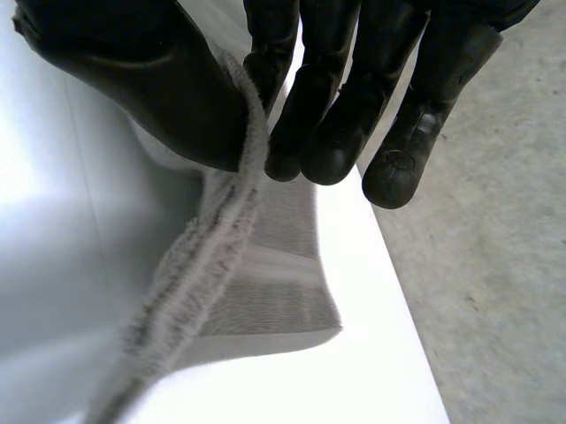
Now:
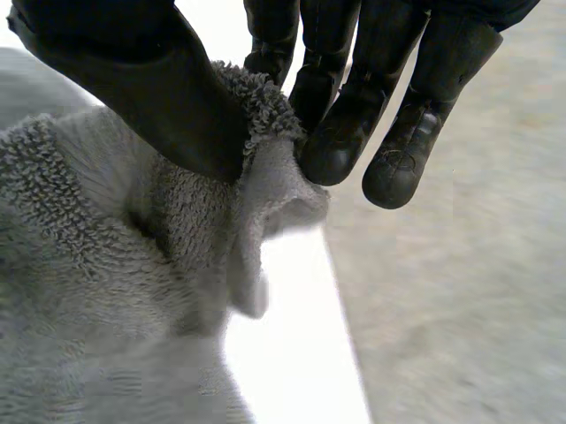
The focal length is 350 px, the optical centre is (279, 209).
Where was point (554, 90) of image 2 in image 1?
out of view
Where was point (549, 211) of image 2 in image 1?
out of view
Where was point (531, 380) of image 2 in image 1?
[475, 107]
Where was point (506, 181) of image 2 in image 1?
out of view
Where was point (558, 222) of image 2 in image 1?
out of view
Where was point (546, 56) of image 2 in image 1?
out of view
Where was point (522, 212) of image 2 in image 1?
out of view
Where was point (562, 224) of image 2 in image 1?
out of view
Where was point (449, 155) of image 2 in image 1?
out of view
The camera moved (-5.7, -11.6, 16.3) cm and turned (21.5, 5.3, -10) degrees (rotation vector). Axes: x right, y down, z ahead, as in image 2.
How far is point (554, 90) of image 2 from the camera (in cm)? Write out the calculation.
In image 1: out of view, so can't triangulate
Depth ≈ 57.9 cm
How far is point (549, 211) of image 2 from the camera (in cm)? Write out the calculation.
In image 1: out of view, so can't triangulate
Depth ≈ 51.8 cm
